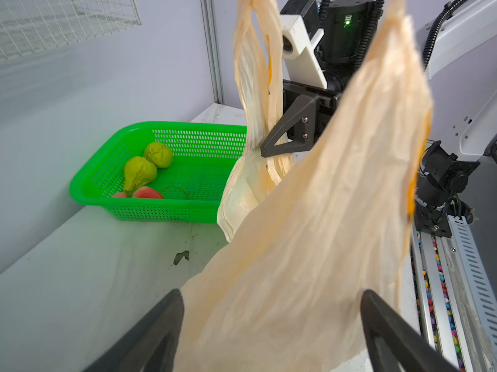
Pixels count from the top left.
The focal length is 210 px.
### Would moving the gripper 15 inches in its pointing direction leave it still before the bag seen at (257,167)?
no

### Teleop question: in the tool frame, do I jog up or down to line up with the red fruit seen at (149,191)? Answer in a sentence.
In the tool frame, the vertical direction toward the red fruit seen at (149,191) is down.

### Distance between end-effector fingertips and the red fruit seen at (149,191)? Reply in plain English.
Straight-line range from the fingertips to the red fruit seen at (149,191): 17.4 inches.

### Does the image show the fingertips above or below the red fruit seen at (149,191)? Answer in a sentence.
In the image, the fingertips are below the red fruit seen at (149,191).

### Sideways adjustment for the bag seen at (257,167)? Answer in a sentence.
The side offset from the fingertips to the bag seen at (257,167) works out to 0.6 inches to the left.

